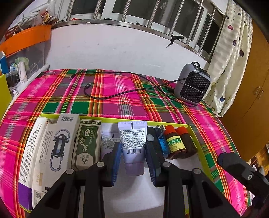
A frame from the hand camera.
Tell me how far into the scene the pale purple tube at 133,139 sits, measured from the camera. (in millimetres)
The depth is 120 mm.
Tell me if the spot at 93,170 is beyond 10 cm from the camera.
No
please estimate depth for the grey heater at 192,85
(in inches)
It's 11.0 in away.
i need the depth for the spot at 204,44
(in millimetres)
The depth is 494 mm.
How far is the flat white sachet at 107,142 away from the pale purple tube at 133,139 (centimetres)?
Estimated: 5.1 cm.
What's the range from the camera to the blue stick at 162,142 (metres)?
That's 0.156 m.
